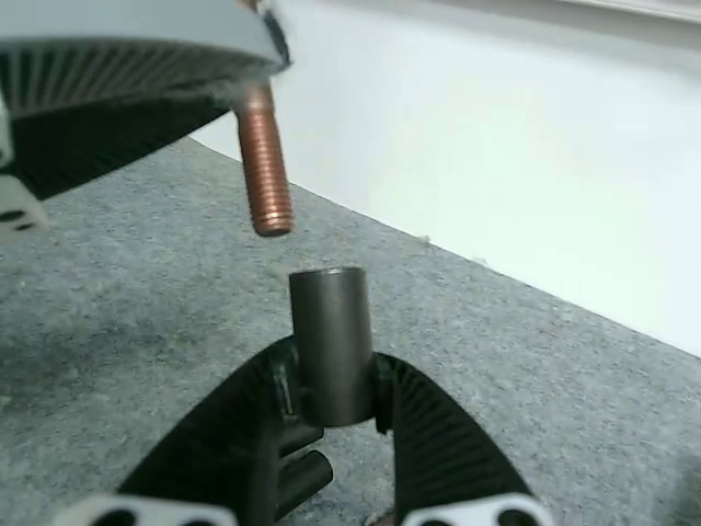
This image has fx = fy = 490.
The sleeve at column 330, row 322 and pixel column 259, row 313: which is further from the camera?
Pixel column 259, row 313.
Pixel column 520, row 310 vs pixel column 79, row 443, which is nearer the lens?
Pixel column 79, row 443.
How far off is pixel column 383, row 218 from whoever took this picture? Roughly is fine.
About 55 centimeters.
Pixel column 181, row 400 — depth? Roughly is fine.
About 28 centimeters.
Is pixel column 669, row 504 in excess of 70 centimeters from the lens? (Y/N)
N.
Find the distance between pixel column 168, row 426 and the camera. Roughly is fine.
About 26 centimeters.
